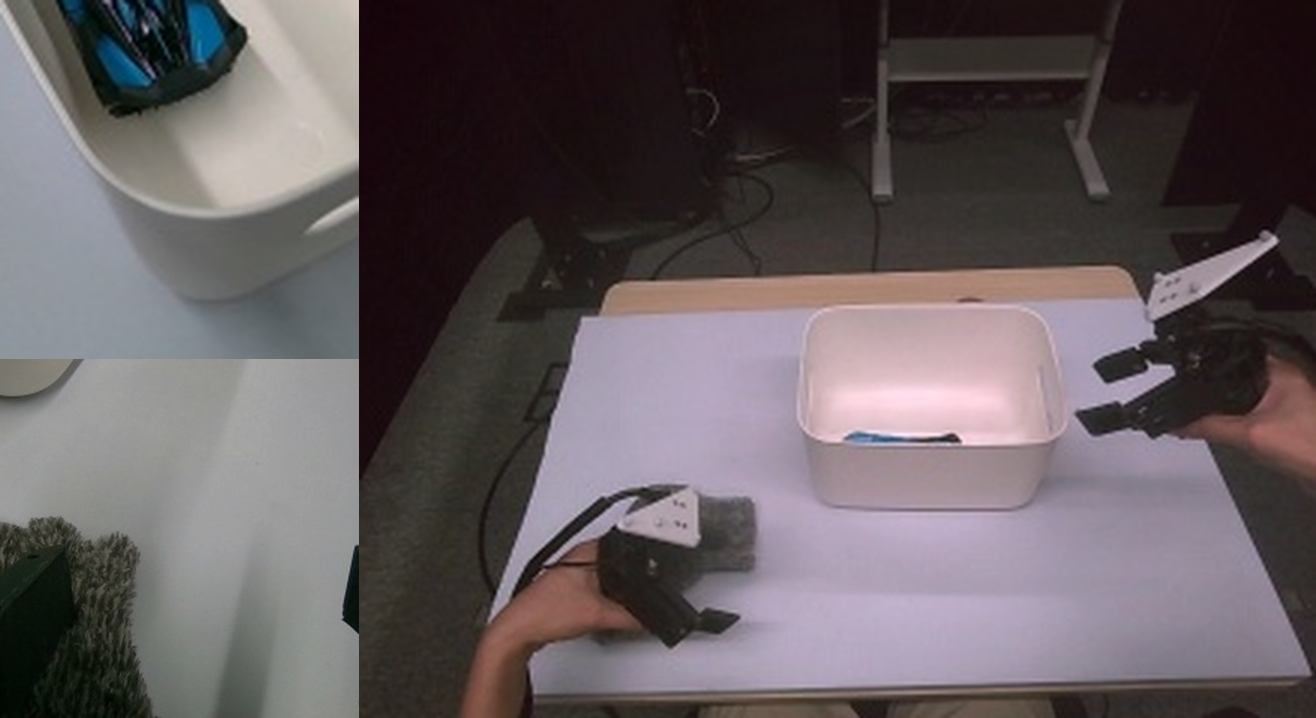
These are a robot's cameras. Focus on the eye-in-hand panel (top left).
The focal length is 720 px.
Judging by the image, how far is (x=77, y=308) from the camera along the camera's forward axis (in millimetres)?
304

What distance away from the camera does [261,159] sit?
1.062ft

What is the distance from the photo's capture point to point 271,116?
0.330 m

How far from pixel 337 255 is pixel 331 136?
5.3 centimetres

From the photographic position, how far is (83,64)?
12.17 inches

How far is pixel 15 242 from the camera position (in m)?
0.313

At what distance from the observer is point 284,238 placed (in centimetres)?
21.3

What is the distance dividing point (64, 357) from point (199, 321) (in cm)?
5.7

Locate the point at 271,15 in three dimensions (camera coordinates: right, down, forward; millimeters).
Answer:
(45, -81, 347)

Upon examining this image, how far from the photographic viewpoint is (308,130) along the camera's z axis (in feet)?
1.075

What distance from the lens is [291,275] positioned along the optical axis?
30.5cm

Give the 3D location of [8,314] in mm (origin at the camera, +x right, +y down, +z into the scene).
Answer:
(-72, 56, 303)

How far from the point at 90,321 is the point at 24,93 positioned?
0.111 metres

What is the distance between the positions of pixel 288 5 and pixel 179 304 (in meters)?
0.153

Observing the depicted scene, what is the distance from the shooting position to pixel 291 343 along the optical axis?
298 millimetres

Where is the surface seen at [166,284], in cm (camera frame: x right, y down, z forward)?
(-0.6, 4.3, 30.3)

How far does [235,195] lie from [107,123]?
0.222 feet
